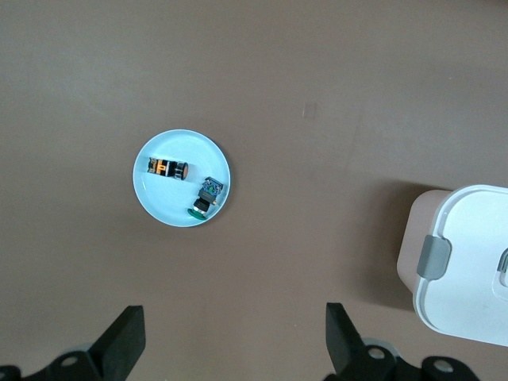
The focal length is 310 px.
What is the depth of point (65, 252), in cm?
62.5
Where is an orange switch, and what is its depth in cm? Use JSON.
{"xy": [167, 167], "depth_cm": 56.3}
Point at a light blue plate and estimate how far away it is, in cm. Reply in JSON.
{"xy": [171, 205], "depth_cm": 60.6}
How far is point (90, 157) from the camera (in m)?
0.60
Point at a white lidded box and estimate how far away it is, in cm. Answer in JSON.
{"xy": [468, 262], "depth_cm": 44.9}
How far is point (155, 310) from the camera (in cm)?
63.8
